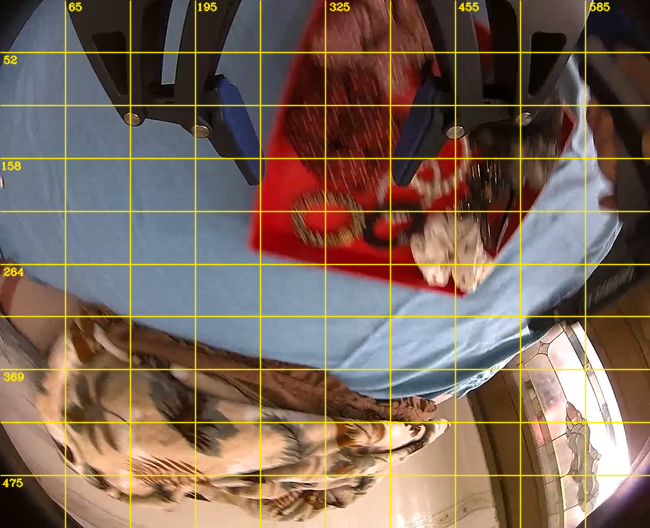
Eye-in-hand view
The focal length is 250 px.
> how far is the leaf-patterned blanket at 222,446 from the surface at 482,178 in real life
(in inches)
17.7
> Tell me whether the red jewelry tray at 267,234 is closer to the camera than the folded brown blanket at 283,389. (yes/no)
yes
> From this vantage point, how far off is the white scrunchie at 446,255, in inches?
8.4
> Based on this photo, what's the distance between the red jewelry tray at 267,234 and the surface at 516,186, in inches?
8.0
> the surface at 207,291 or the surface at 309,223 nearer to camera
surface at 309,223
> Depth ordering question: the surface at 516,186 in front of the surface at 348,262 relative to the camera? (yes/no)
yes
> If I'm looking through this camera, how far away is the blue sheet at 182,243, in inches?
9.0
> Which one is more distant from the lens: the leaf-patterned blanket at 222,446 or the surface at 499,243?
leaf-patterned blanket at 222,446
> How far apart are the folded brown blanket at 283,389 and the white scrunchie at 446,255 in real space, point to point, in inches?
13.5
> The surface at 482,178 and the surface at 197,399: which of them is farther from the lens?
surface at 197,399
